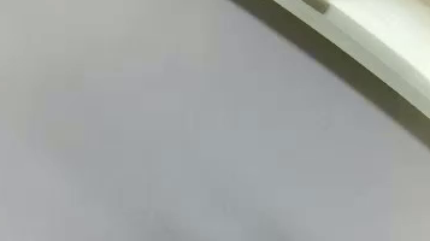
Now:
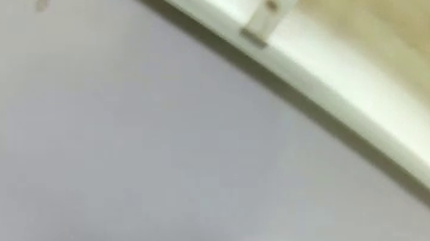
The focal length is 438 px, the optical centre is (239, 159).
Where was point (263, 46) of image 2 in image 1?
[324, 9]
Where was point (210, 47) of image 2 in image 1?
[256, 16]
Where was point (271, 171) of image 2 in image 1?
[329, 177]
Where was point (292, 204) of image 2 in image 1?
[353, 221]
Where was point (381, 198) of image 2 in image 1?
out of view
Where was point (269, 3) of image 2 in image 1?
out of view
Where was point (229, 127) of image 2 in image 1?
[277, 117]
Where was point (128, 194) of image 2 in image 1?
[140, 198]
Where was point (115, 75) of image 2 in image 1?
[133, 47]
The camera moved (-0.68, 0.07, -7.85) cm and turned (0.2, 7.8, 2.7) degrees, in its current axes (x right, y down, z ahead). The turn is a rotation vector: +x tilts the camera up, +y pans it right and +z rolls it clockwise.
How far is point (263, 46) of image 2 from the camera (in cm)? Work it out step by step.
In image 1: (324, 9)
Lens distortion: too large to triangulate
Depth ≈ 29.6 cm
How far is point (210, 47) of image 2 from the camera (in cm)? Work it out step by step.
In image 1: (256, 16)
Lens distortion: too large to triangulate
Depth ≈ 35.3 cm
